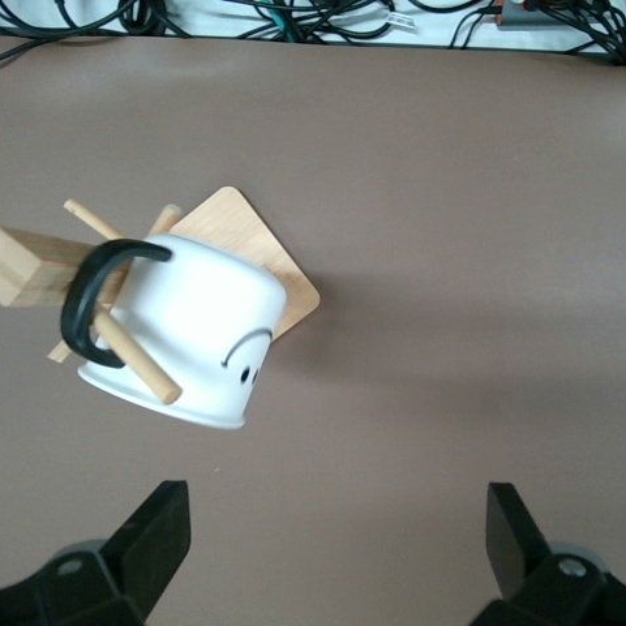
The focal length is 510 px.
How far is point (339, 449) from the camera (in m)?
0.554
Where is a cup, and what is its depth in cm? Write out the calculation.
Position in the image: (200, 307)
Edges: (71, 289), (264, 356)
Apparent span = sqrt((264 - 71)**2 + (356 - 289)**2) = 204 px
True span ~ 10.7 cm
Depth = focal length * true span / apparent span = 510 * 10.7 / 204 = 26.8 cm
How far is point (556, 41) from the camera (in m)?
0.548
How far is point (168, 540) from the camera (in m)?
0.136
